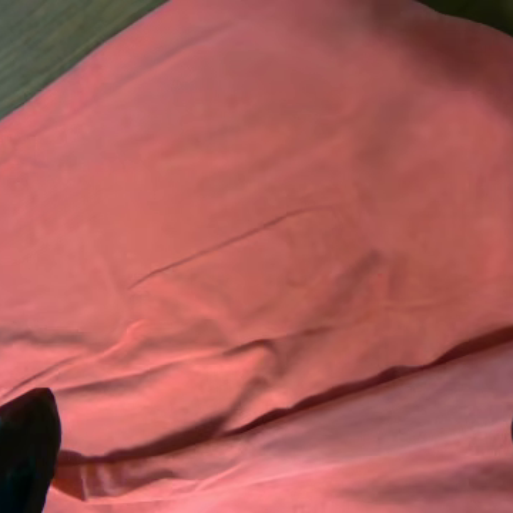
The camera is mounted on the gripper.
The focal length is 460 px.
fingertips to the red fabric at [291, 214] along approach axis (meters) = 0.163
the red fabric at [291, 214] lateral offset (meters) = 0.004 right
